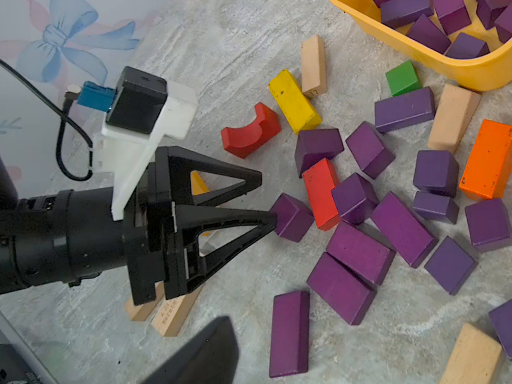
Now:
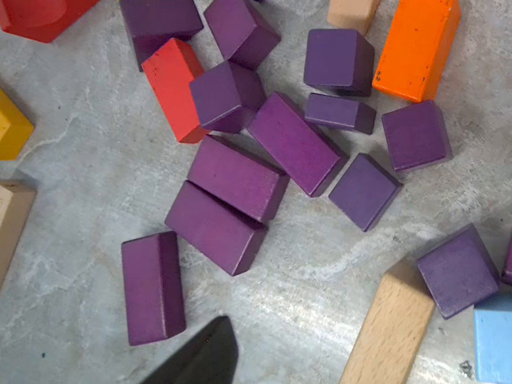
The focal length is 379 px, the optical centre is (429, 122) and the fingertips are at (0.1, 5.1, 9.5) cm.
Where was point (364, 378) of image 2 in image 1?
out of view
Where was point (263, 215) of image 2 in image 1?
[376, 279]
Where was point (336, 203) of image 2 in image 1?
[429, 272]
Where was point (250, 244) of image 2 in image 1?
[365, 301]
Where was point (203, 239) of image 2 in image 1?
[332, 295]
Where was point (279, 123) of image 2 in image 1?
[392, 213]
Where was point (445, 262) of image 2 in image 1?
[509, 315]
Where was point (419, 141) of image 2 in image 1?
[491, 223]
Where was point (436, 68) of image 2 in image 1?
[503, 177]
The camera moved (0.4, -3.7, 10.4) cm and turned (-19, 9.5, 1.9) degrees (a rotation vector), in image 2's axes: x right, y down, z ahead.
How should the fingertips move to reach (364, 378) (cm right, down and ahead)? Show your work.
Match in image 1: out of view, so can't triangulate
Estimated depth ≈ 19.9 cm
Right of the camera ≈ -3.4 cm
Down from the camera ≈ 12.5 cm
Offset = (right, down, depth) − fingertips = (-3.4, 12.5, 19.9) − (0.1, 5.1, 9.5) = (-3.5, 7.4, 10.4) cm
Between the fingers? no
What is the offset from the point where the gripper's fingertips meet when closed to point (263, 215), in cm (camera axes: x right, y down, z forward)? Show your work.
Match in image 1: (376, 279)
Lens distortion: small, but non-square pixels can throw off triangulation
Estimated depth ≈ 23.6 cm
Right of the camera ≈ -10.3 cm
Down from the camera ≈ 5.4 cm
Offset = (right, down, depth) − fingertips = (-10.3, 5.4, 23.6) − (0.1, 5.1, 9.5) = (-10.4, 0.3, 14.1) cm
Between the fingers? no
